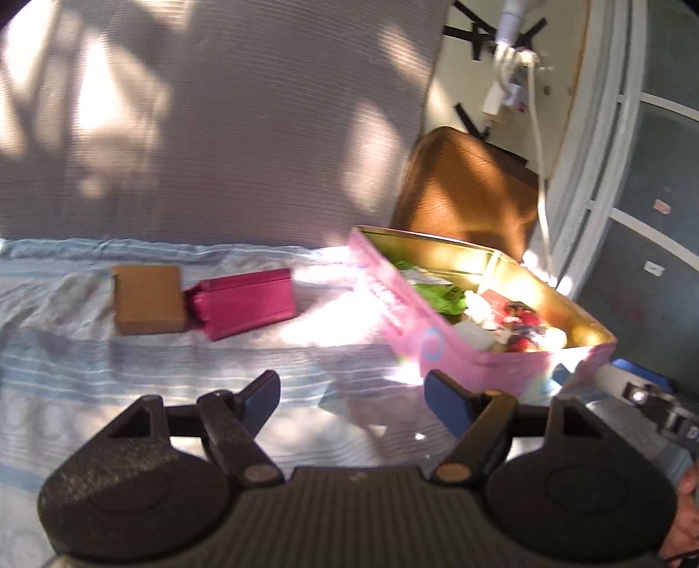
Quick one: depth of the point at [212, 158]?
0.350 m

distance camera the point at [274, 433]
0.200 m

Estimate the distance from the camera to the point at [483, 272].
0.602 m

